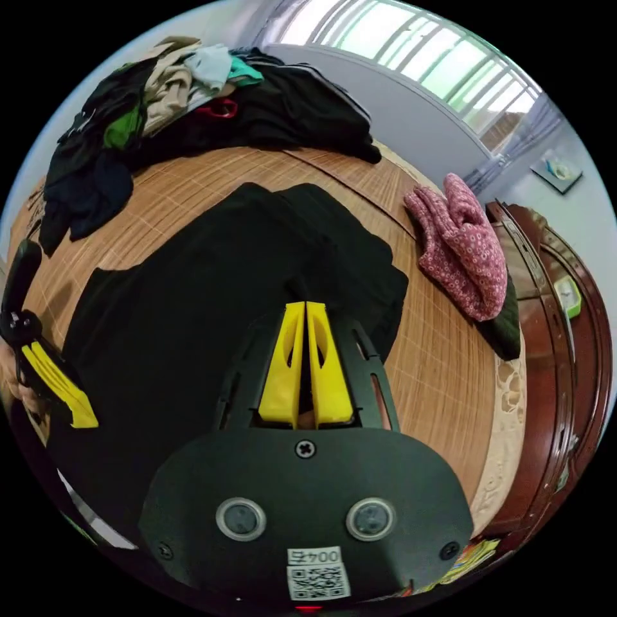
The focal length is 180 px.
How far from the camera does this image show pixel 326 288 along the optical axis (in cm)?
18.9

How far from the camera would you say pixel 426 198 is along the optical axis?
1.013ft

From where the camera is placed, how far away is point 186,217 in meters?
0.18

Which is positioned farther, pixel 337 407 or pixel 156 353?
pixel 156 353

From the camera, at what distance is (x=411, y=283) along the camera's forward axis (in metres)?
0.28

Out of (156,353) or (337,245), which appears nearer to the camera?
(156,353)

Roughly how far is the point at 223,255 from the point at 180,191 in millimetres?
165

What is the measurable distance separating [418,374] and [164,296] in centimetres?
32.1

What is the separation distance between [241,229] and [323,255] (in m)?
0.10

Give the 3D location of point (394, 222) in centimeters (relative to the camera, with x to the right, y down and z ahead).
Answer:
(18.3, -19.9, 33.6)

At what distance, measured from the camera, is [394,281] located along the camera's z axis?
0.781ft

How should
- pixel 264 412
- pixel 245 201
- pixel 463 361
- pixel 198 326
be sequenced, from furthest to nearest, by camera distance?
pixel 463 361 → pixel 245 201 → pixel 198 326 → pixel 264 412

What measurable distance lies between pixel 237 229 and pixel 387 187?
46.2cm

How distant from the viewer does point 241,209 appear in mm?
178

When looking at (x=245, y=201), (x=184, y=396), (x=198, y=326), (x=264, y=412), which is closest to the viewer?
(x=264, y=412)

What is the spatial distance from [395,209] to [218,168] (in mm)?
385

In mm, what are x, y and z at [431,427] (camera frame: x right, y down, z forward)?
(184, 172, 202)

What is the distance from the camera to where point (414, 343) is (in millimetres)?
241

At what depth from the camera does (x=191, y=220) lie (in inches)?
7.13

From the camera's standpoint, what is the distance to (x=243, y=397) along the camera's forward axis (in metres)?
0.06

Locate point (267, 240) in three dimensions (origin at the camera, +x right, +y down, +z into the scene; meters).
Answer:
(-0.046, -0.080, 0.182)

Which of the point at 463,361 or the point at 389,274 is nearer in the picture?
the point at 389,274

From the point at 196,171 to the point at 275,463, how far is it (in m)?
0.38
